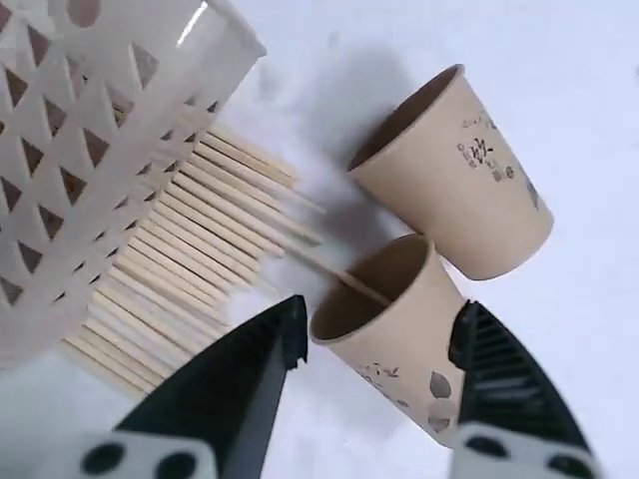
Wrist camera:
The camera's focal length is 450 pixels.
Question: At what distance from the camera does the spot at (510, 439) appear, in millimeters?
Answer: 78 mm

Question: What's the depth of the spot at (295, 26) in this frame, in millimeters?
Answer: 247 mm

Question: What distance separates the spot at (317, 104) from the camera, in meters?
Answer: 0.249 m

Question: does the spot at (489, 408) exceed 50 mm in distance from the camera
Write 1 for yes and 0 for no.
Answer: 1

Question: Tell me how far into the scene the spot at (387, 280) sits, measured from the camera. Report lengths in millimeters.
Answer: 247 mm

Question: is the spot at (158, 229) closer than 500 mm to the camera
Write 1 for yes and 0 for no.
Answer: 1

